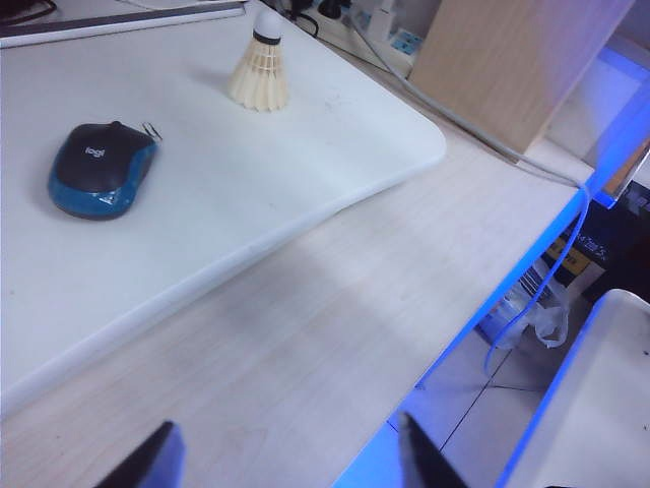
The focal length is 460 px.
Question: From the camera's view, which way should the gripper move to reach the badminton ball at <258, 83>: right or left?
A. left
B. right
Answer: A

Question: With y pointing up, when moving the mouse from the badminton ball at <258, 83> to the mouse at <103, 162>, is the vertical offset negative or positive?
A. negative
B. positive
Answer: A

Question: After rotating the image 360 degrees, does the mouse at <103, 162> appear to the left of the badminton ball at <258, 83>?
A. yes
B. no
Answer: A

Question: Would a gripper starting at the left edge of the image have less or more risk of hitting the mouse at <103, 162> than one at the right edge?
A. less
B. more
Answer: B

